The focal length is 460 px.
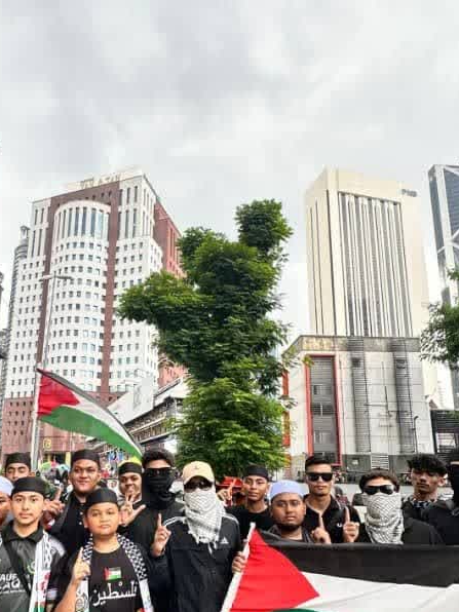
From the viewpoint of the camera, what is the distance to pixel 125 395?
244 ft

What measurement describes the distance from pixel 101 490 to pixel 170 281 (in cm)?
1586

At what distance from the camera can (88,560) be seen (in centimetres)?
244

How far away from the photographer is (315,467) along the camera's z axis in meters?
3.72

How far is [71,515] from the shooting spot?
3521 millimetres

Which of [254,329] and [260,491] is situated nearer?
[260,491]

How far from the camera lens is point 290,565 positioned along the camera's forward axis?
9.26 ft

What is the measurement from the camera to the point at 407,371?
5469cm

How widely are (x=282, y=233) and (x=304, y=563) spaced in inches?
667

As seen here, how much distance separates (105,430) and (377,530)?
14.3 ft

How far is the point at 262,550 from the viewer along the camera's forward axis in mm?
2808

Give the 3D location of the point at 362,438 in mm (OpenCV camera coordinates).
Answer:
(14431, 15139, 51651)

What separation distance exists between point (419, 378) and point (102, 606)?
5692cm

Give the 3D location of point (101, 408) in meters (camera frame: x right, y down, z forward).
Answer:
(-1.99, 1.60, 6.78)

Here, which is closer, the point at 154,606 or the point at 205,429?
the point at 154,606

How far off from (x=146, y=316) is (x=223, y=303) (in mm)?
2968

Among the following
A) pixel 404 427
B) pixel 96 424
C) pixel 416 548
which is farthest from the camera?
pixel 404 427

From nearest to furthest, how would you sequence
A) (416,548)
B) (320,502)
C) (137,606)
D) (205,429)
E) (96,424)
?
1. (137,606)
2. (416,548)
3. (320,502)
4. (96,424)
5. (205,429)

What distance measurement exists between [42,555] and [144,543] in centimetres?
105

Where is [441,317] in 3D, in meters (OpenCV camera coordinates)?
(6.90, 0.64, 16.71)

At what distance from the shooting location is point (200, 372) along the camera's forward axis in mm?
17296

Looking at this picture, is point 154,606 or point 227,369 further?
point 227,369

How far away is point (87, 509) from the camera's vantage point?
101 inches
